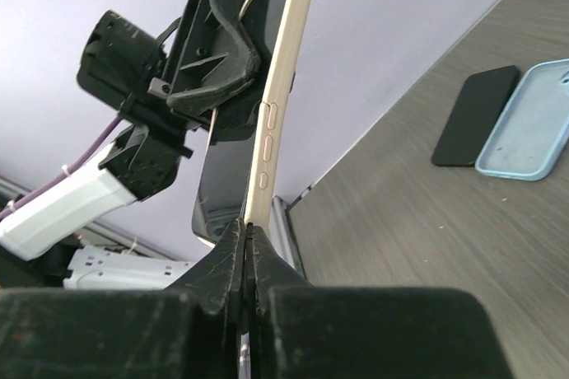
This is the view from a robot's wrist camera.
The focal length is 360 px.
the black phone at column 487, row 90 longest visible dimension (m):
0.15
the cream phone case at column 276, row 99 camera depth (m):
0.15
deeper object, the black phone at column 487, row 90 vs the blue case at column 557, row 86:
black phone
